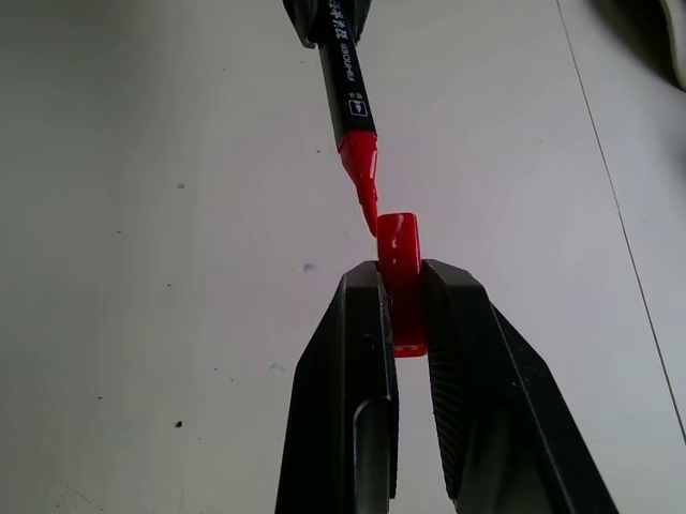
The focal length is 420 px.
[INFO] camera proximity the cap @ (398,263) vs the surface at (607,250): The cap @ (398,263)
